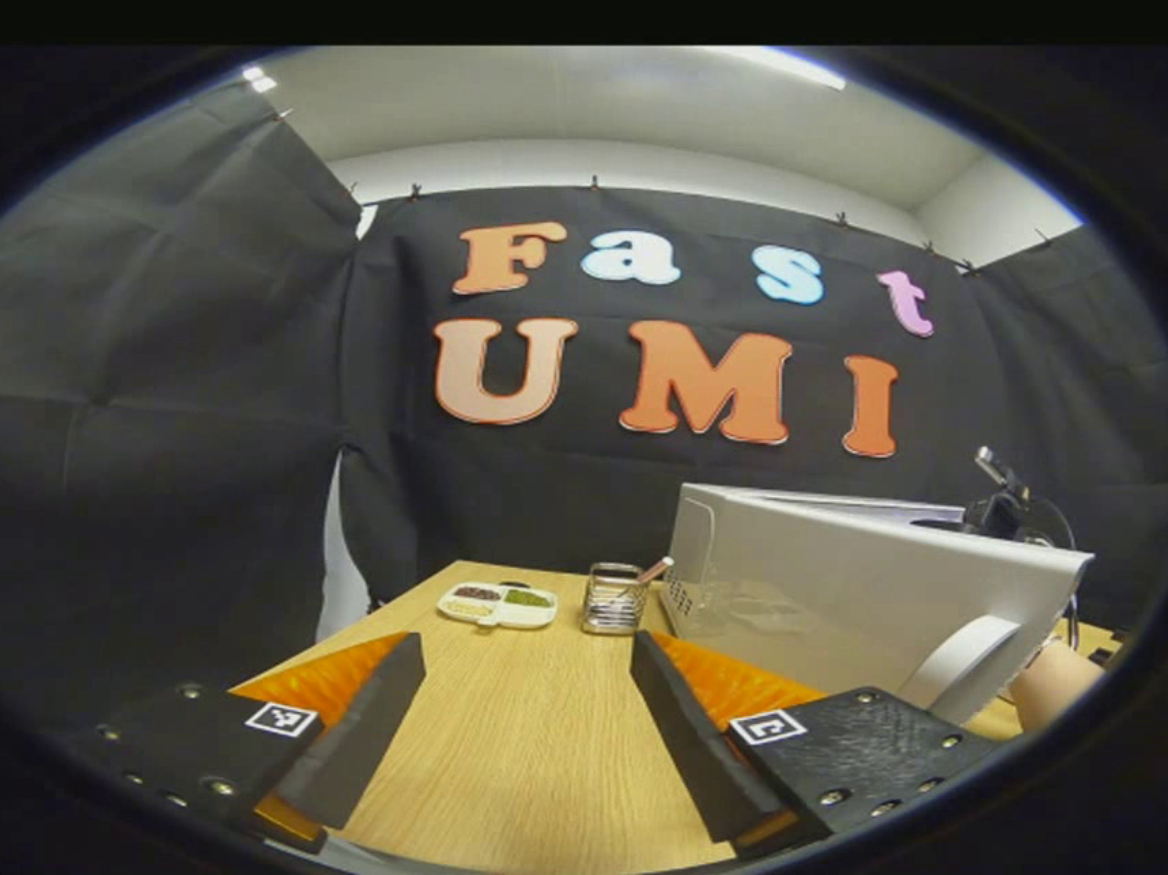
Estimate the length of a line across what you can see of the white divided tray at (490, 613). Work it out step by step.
True span ~ 17.0 cm
Edges: (441, 598), (556, 613)
Apparent span = sqrt((556 - 441)**2 + (613 - 598)**2) = 116 px
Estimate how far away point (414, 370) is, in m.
1.04
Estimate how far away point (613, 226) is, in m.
0.96
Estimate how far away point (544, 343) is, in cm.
93.6
